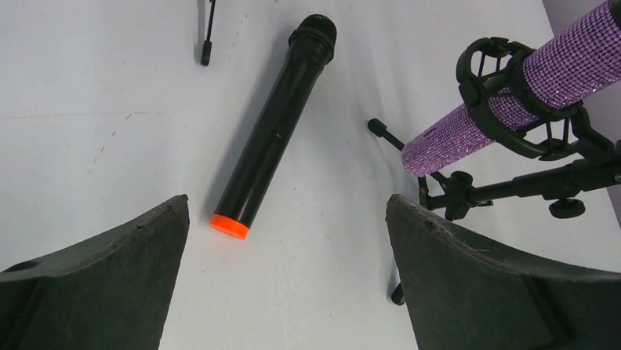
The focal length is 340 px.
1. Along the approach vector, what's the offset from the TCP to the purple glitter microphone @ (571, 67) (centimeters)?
8.3
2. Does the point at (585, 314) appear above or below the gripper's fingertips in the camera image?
below
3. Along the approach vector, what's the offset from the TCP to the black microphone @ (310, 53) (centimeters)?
21.5
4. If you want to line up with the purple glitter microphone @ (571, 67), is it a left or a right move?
right
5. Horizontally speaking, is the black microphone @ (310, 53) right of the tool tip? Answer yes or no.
yes
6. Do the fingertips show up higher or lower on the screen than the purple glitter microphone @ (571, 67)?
lower
